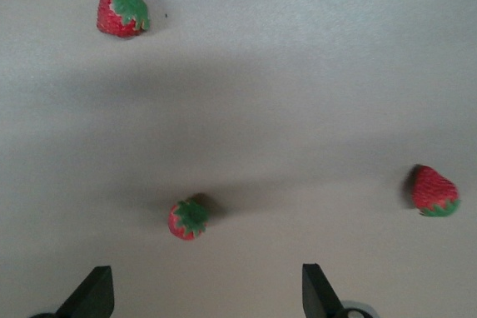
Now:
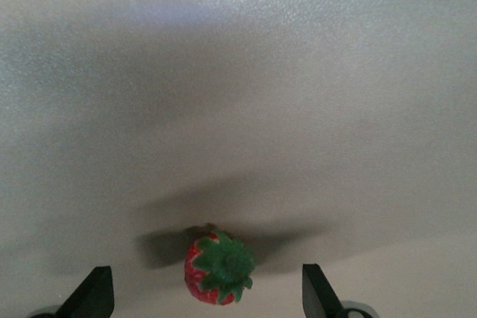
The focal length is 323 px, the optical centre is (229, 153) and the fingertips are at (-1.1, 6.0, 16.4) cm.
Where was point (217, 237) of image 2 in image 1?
[188, 202]
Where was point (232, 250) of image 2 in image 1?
[195, 209]
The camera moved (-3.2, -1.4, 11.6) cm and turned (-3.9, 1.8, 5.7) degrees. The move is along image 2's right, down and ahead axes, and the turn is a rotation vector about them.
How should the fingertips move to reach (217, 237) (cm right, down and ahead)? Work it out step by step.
Match in image 1: (188, 202)
Lens distortion: small
With the camera's turn undone = (188, 202) rotated by (3.9, -1.8, -5.7) degrees = (182, 184)
Disparity in y = 184 − 237 = -53 px
Pixels from centre = 184 − 153 = 31 px
Depth = (focal length × move down − pixels from centre × move ahead) / disparity = (323 × (-1.4) − 31 × 11.6) / (-53) = (-452.2 − 359.6) / (-53) = -811.8 / (-53) = 15.3 cm
Right of the camera = (x − centre x) × depth / focal length = (217 − 229) × 15.3 / 323 = -0.6 cm
Down from the camera = (y − centre y) × depth / focal length = (237 − 153) × 15.3 / 323 = 4.0 cm
From the fingertips = (right, down, depth) − fingertips = (-0.6, 4.0, 15.3) − (-1.1, 6.0, 16.4) = (0.5, -2.0, -1.1) cm
Would closing now pinch that exact spot? no
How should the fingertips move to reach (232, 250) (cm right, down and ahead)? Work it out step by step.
Match in image 1: (195, 209)
Lens distortion: small
With the camera's turn undone = (195, 209) rotated by (3.9, -1.8, -5.7) degrees = (190, 190)
Disparity in y = 190 − 250 = -60 px
Pixels from centre = 190 − 153 = 37 px
Depth = (focal length × move down − pixels from centre × move ahead) / disparity = (323 × (-1.4) − 37 × 11.6) / (-60) = (-452.2 − 429.2) / (-60) = -881.4 / (-60) = 14.7 cm
Right of the camera = (x − centre x) × depth / focal length = (232 − 229) × 14.7 / 323 = 0.1 cm
Down from the camera = (y − centre y) × depth / focal length = (250 − 153) × 14.7 / 323 = 4.4 cm
From the fingertips = (right, down, depth) − fingertips = (0.1, 4.4, 14.7) − (-1.1, 6.0, 16.4) = (1.2, -1.6, -1.7) cm
Would closing now pinch that exact spot? maybe
